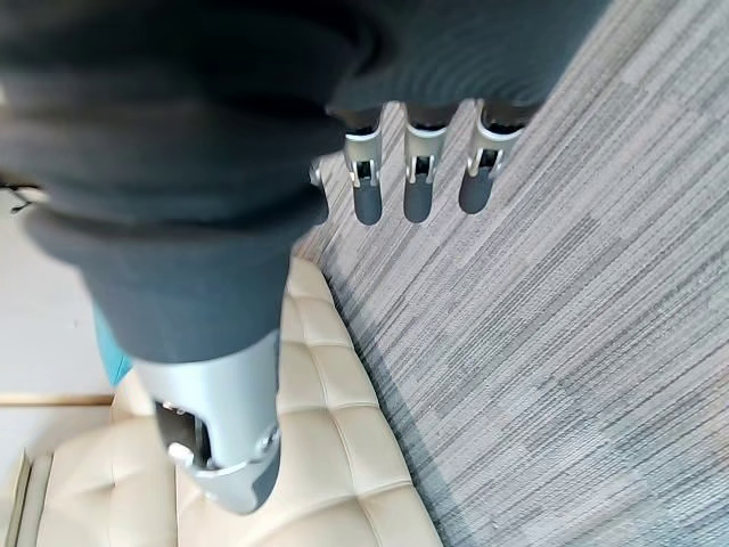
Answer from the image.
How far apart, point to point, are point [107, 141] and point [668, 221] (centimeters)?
75.6 cm

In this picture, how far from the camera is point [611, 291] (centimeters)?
61.4 cm

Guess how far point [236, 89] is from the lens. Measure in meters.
0.041 m

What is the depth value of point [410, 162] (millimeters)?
135 mm

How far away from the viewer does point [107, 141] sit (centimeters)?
3.4 cm

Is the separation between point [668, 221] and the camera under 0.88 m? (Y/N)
Y

